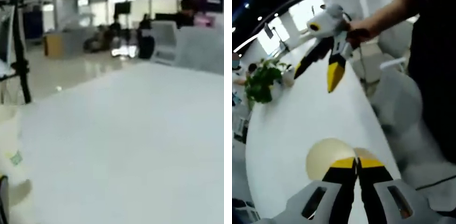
Looking at this photo, what's the depth of the spot at pixel (60, 134)?
=> ~56.1 cm
Camera distance of the spot at pixel (2, 109)?
=> ~20.6 cm
How much distance separates the camera from the table at (183, 155)?
=> ~44.5 cm
Tell me the distance from the viewpoint to the paper cup at (5, 145).
=> ~18.5 cm
From this vantage point, how far off is the spot at pixel (44, 16)?
=> ~493.8 cm
In this picture, how far from the camera is the spot at pixel (85, 41)?
=> ~507.2 cm
